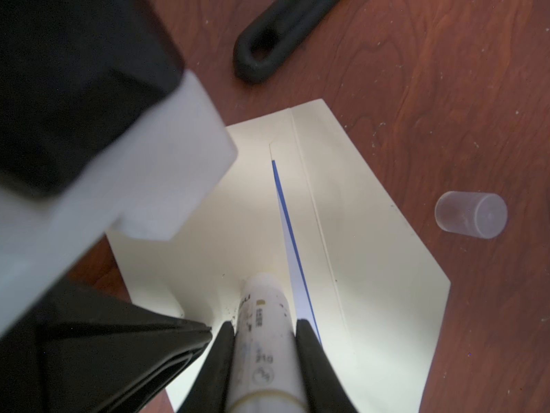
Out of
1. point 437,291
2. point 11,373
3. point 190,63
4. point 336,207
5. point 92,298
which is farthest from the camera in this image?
point 437,291

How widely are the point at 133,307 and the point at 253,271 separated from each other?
0.062 metres

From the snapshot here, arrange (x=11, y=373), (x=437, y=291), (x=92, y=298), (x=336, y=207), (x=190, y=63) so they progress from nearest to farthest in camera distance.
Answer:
(x=11, y=373), (x=92, y=298), (x=190, y=63), (x=336, y=207), (x=437, y=291)

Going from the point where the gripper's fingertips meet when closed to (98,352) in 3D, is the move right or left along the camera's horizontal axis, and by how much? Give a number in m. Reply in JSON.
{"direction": "left", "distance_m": 0.047}

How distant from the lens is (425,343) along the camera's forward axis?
0.168 m

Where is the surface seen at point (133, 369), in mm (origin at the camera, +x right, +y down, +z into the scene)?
(-45, 49, 73)

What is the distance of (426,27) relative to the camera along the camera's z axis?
0.148 metres

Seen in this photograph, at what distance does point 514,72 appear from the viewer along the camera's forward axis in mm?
167

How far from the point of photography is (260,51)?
117 mm

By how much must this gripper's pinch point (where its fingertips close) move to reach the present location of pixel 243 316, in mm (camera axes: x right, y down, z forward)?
(-8, -6, 1)

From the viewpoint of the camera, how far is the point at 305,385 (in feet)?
0.211

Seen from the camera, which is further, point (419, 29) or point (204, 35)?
point (419, 29)

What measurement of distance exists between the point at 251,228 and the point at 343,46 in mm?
113

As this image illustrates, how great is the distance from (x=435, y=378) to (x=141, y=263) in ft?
0.696

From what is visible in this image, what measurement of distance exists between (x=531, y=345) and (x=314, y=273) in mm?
195

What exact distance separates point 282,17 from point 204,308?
0.148 m

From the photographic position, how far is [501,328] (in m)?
0.185

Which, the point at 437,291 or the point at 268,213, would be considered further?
the point at 437,291

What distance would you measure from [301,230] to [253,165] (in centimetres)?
4.5

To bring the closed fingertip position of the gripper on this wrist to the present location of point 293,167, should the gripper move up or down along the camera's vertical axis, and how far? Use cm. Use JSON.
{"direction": "up", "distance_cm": 7.0}

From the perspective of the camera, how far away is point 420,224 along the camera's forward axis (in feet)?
0.524

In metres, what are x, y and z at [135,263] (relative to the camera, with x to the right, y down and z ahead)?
(-0.073, 0.028, 0.119)

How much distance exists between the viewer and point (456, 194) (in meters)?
0.154

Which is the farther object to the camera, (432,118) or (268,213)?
(432,118)

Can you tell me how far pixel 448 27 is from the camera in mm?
152

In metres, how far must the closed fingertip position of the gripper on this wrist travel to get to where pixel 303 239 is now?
0.058

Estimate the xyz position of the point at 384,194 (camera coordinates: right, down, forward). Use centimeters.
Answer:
(6.9, -0.7, 15.1)
